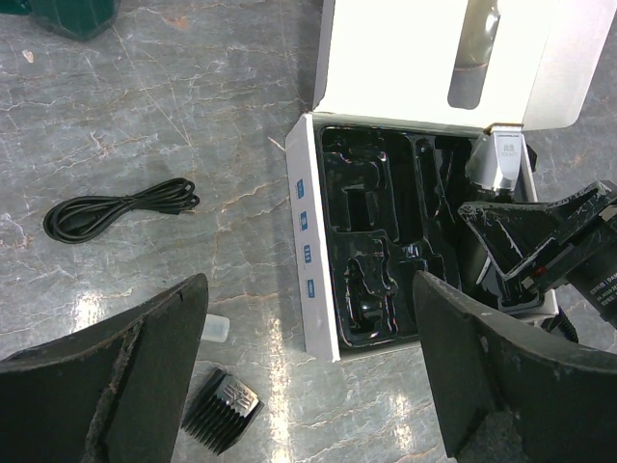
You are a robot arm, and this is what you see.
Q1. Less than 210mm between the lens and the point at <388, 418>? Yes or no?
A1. No

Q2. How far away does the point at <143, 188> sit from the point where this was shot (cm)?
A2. Roughly 31.4cm.

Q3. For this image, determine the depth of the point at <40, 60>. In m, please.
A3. It's about 0.299m away.

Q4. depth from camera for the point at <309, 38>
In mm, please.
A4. That's 406mm.

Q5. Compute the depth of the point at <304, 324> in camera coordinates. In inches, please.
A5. About 13.7in from the camera.

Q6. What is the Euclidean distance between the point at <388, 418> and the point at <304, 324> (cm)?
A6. About 12.9cm, straight-line.

